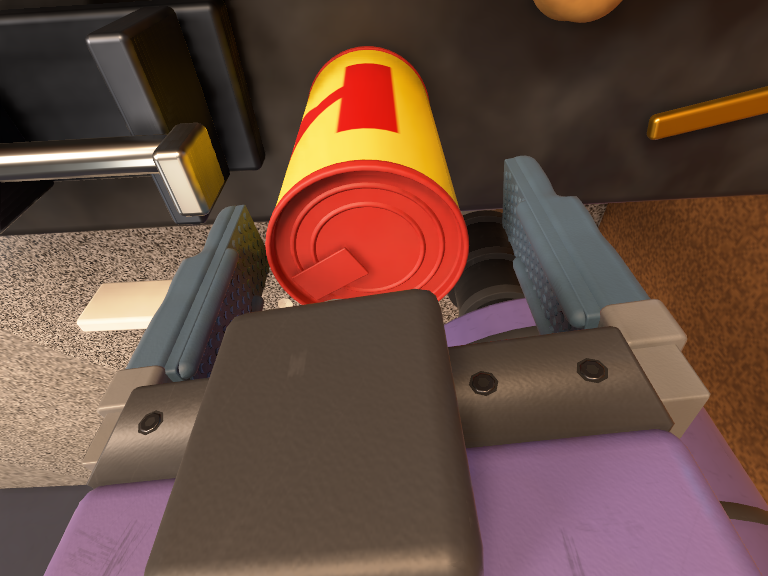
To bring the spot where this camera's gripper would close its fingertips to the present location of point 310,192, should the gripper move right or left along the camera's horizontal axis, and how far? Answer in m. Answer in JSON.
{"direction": "left", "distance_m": 0.020}

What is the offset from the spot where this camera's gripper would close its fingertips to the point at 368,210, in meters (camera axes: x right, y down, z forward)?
(-0.002, 0.004, -0.029)

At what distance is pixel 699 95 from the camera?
0.222m

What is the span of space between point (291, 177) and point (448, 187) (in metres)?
0.050

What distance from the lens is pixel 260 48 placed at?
0.661 ft

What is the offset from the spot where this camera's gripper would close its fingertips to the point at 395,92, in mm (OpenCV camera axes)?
(7, -50, 6)

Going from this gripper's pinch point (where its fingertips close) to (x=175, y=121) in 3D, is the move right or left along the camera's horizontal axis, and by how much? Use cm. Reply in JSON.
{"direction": "left", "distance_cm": 8.4}

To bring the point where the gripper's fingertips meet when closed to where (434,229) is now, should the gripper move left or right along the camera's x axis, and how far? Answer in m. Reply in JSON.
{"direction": "right", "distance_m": 0.019}

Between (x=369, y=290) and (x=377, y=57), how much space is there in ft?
0.383

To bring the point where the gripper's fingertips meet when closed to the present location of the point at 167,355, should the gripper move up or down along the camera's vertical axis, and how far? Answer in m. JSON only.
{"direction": "down", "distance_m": 0.045}

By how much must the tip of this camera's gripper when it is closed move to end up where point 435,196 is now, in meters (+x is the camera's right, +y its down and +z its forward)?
(0.018, 0.001, -0.032)

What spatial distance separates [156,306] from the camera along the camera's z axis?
0.278 meters

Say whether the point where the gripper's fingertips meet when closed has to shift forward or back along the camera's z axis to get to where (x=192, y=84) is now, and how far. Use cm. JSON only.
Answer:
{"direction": "forward", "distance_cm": 3.0}

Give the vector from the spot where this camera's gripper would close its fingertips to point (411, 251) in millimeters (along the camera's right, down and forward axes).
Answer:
(12, 16, -17)

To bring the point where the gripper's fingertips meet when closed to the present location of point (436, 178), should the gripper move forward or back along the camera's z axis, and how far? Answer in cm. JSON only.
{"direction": "back", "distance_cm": 3.1}

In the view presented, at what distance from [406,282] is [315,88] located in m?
0.109

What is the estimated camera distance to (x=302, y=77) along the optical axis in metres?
0.211

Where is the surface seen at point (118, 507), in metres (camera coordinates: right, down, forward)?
(-0.042, 0.034, 0.063)

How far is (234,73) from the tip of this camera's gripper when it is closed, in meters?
0.109

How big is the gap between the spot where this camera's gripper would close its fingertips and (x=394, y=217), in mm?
28
